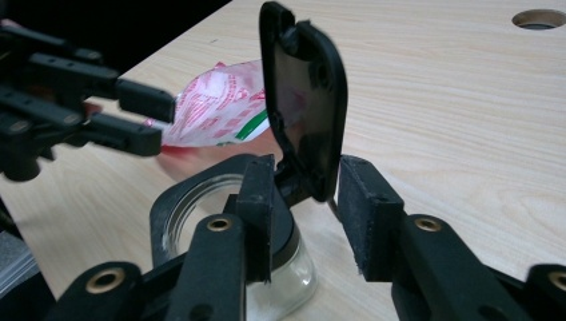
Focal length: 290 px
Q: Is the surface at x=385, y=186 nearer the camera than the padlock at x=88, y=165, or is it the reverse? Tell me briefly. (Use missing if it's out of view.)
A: missing
